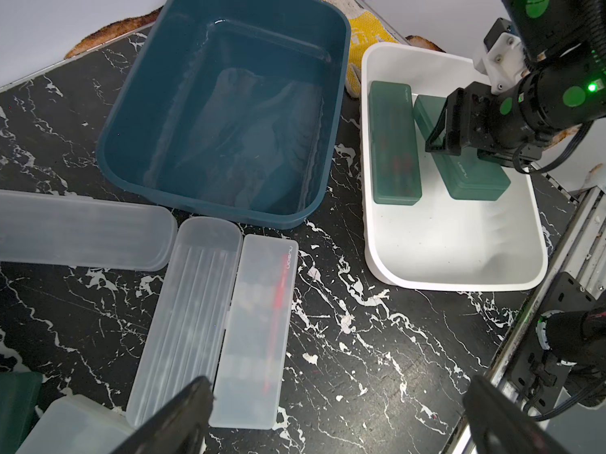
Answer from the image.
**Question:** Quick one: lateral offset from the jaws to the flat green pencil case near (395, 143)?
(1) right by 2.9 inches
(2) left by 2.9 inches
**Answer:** 1

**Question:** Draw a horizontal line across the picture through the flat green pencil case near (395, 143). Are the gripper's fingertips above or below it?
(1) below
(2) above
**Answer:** 1

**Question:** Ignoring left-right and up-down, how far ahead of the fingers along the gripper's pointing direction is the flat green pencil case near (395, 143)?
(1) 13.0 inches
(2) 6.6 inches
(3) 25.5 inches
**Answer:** 1

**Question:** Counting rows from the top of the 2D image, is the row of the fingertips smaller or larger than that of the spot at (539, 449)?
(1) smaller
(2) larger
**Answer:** 1

